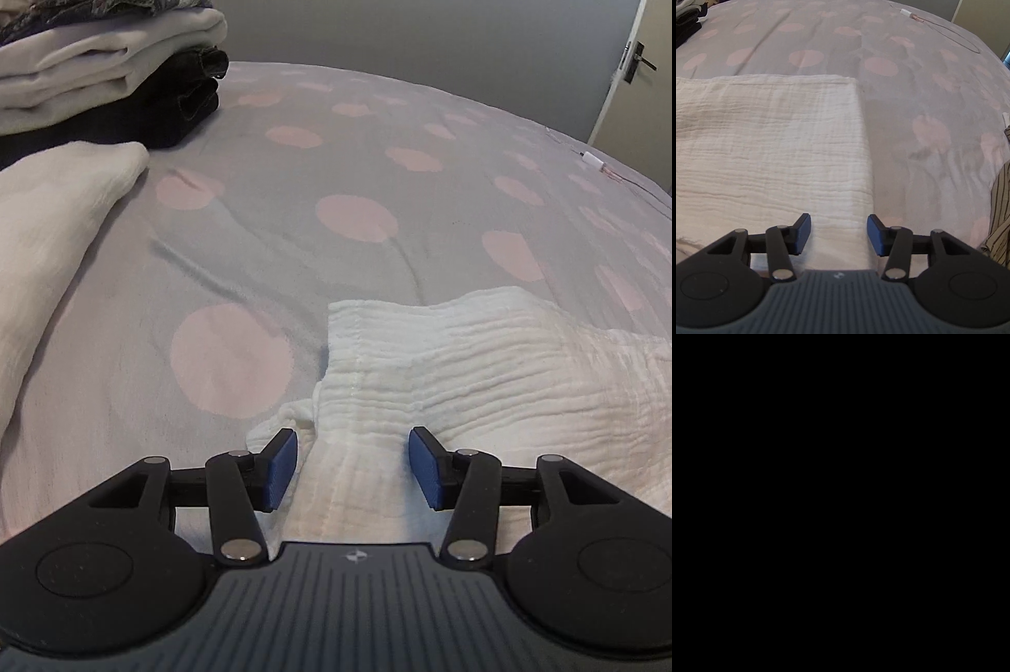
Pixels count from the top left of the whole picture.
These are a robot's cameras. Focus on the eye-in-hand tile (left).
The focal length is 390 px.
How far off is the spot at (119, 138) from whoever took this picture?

Approx. 33.1 cm

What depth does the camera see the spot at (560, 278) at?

Approx. 32.3 cm

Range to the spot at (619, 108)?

Approx. 134.5 cm

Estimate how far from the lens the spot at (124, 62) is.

Approx. 24.8 cm

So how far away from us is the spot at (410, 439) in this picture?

Approx. 14.6 cm

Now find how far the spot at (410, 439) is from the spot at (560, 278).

Approx. 27.4 cm

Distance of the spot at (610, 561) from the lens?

Approx. 4.6 cm

